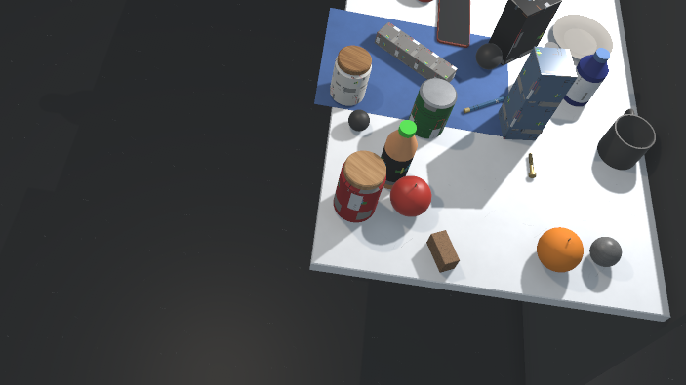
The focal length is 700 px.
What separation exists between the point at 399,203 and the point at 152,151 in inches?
44.89

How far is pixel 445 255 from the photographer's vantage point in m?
1.232

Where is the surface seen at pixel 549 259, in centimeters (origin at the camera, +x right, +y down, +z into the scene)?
(37.0, 12.0, 124.3)

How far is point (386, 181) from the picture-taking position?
1309mm

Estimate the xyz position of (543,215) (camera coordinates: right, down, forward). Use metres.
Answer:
(0.388, 0.045, 1.348)

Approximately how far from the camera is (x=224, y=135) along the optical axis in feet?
7.286

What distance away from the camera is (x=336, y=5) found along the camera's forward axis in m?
2.579

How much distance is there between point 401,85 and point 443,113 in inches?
6.74

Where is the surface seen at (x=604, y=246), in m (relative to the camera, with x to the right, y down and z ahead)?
(0.478, 0.098, 1.269)

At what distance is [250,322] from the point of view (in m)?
1.928

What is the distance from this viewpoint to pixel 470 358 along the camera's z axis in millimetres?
1963

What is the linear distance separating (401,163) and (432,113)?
0.140 meters

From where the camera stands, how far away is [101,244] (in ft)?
6.501

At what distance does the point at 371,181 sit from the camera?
117.6 cm

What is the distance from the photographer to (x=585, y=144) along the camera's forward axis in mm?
1452

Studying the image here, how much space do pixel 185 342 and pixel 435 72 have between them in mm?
990
